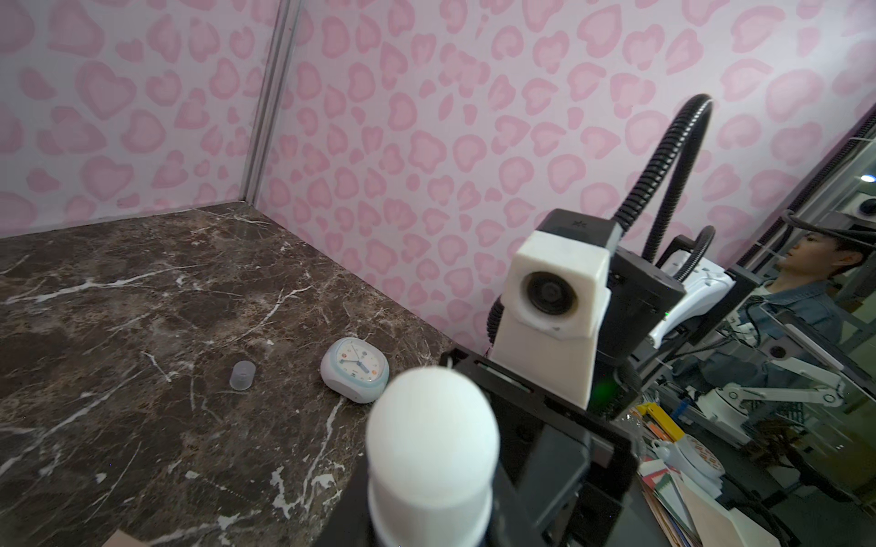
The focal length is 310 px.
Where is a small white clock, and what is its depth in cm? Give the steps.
Pixel: (354, 369)
Edge pixels: (341, 394), (369, 344)
Span in the image = √((369 − 341)² + (394 − 344)²) = 57 px
True span ≈ 8.6 cm
Depth = focal length × true span ÷ span in the image = 310 × 8.6 ÷ 57 = 46.8 cm
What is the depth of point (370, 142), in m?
0.706
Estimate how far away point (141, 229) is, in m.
0.529
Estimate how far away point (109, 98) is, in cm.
46.2
